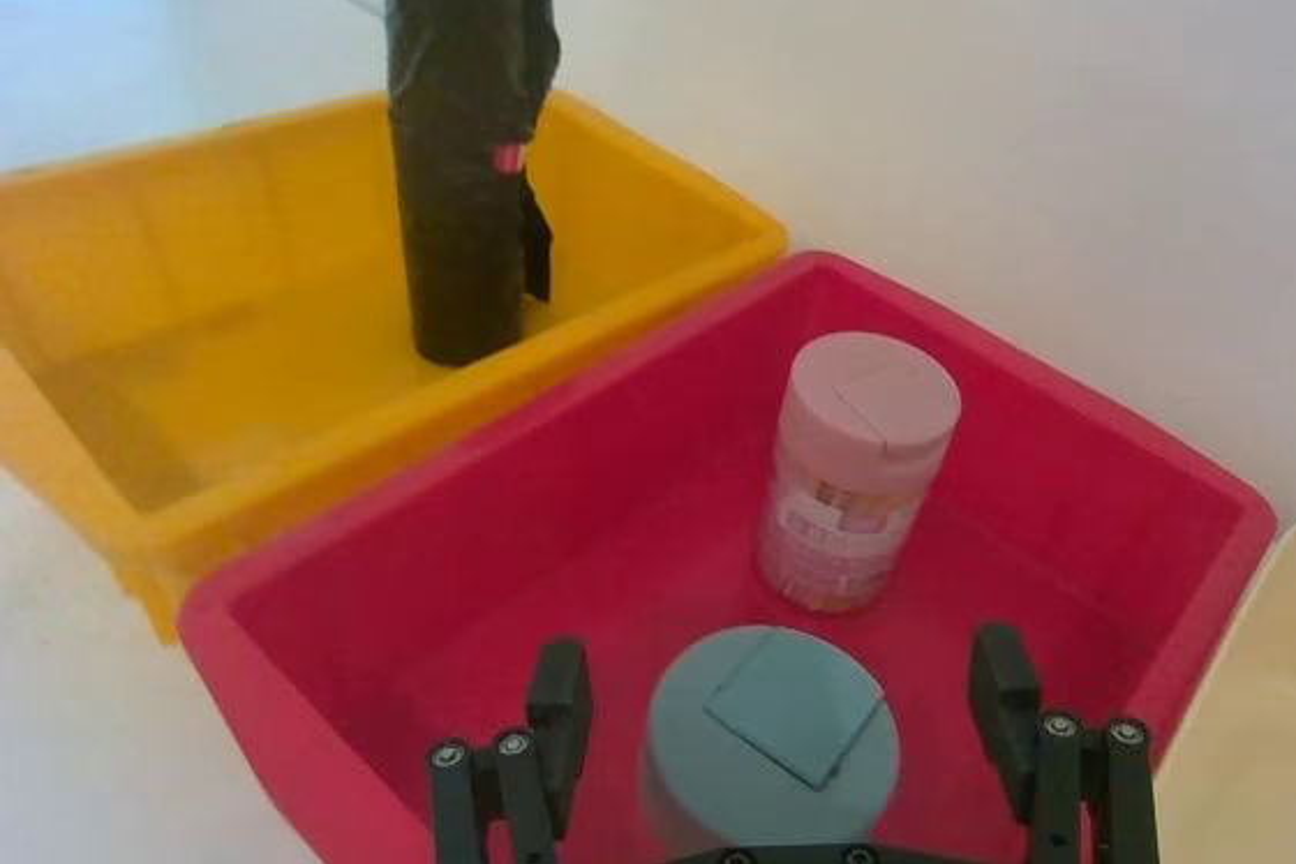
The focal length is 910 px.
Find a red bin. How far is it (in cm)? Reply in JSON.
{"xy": [349, 680], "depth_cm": 24.1}
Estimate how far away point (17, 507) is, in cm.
28.3
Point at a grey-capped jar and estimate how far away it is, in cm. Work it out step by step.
Position in the image: (763, 745)
Edge pixels: (647, 745), (898, 728)
Size in the image = √((898 − 647)² + (745 − 728)²) = 252 px
Actual size ≈ 4.9 cm
Distance = focal length × actual size / size in the image = 910 × 4.9 / 252 = 17.7 cm
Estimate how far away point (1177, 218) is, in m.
0.343
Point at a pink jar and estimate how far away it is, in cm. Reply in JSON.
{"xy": [853, 472], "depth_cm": 24.9}
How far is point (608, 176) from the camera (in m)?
0.377
